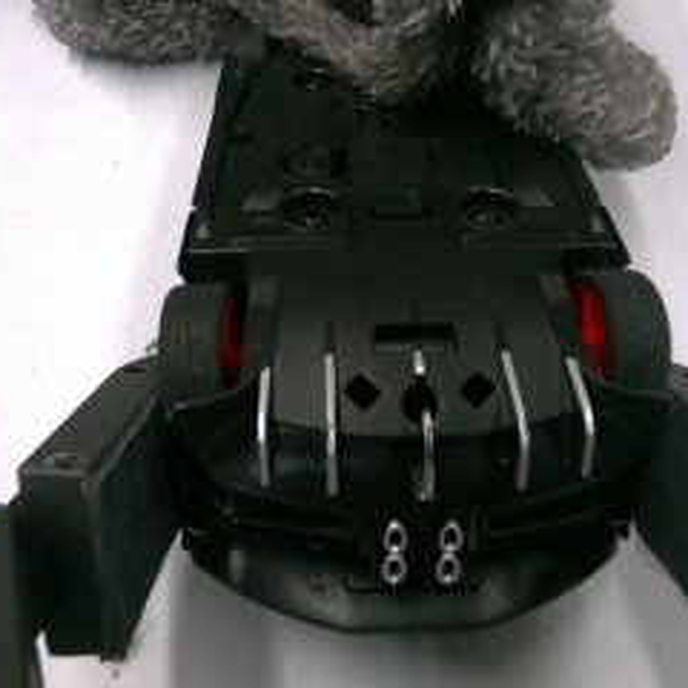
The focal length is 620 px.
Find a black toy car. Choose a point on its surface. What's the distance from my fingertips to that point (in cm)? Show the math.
Where the fingertips would meet: pixel (389, 391), depth ≈ 11.2 cm
Black toy car: pixel (414, 336), depth ≈ 7.7 cm
Forward = object depth - fingertip depth = 7.7 - 11.2 = -3.5 cm
Right of the fingertips ≈ 0.0 cm
Down from the fingertips ≈ -0.9 cm
Distance = √(forward² + right² + down²) = √((-3.5)² + 0.0² + (-0.9)²) = 3.6 cm
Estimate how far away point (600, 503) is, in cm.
7.5
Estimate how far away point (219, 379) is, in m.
0.074
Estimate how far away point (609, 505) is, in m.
0.076
